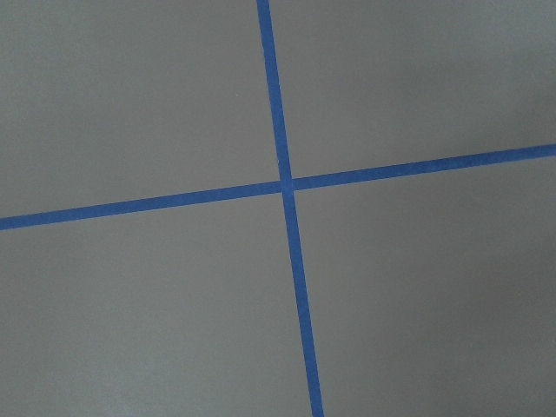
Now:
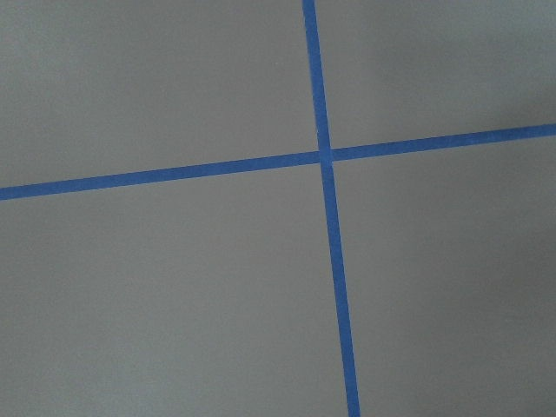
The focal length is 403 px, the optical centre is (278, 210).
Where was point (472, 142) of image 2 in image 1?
[432, 168]
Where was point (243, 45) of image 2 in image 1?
[204, 79]
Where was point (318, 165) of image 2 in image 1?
[280, 194]
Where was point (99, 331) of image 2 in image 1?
[75, 355]
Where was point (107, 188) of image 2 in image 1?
[78, 219]
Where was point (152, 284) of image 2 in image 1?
[123, 311]
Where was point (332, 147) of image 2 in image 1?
[293, 176]
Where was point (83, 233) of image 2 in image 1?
[57, 262]
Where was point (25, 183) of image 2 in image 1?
[1, 216]
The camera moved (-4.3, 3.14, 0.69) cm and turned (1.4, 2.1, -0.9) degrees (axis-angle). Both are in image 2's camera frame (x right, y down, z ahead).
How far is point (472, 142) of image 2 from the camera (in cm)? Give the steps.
Match in image 1: (432, 168)
Lens distortion: small
With the camera's turn undone = (432, 168) rotated by (-1.4, -2.1, 0.9) degrees = (416, 181)
Shift in x = 416 − 472 = -56 px
Pixels from centre = 416 − 278 = 138 px
Depth = (focal length × move right − pixels from centre × move ahead) ÷ shift = (403 × (-4.3) − 138 × 0.69) ÷ (-56) = (-1732.9 − 95.22) ÷ (-56) = -1828.12 ÷ (-56) = 32.6 cm
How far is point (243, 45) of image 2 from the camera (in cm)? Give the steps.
Match in image 1: (204, 79)
Lens distortion: small
With the camera's turn undone = (204, 79) rotated by (-1.4, -2.1, 0.9) degrees = (191, 88)
Shift in x = 191 − 243 = -52 px
Pixels from centre = 191 − 278 = -87 px
Depth = (focal length × move right − pixels from centre × move ahead) ÷ shift = (403 × (-4.3) − (-87) × 0.69) ÷ (-52) = (-1732.9 − (-60.03)) ÷ (-52) = -1672.87 ÷ (-52) = 32.2 cm
